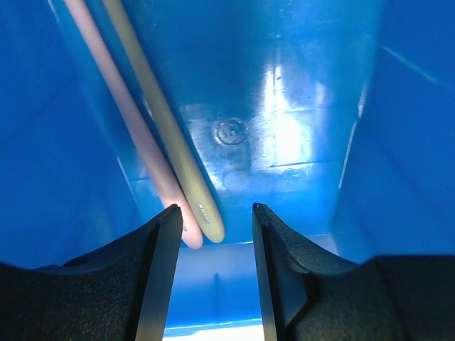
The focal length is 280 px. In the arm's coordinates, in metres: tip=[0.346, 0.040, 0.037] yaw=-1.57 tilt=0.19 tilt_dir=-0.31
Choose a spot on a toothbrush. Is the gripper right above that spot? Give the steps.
Toothbrush: at (201, 202)
Where the gripper would land: (215, 186)
Gap right in the image ≈ -0.009 m
Gap up in the image ≈ -0.006 m
Image right, in the arm's axes = (cos(yaw), sin(yaw)) = (cos(-1.57), sin(-1.57)) = (0.001, -1.000)
Image up, in the arm's axes = (-sin(yaw), cos(yaw)) = (1.000, 0.001)
Move = gap right × image right + gap up × image up = -0.009 × (0.001, -1.000) + (-0.006) × (1.000, 0.001) = (-0.006, 0.009) m
New position = tip + move = (0.346, 0.040) + (-0.006, 0.009) = (0.340, 0.049) m
Length of the move = √((-0.006)² + 0.009²) = 0.011 m
Lined up (within 0.02 m)? 0.011 < 0.02, so yes
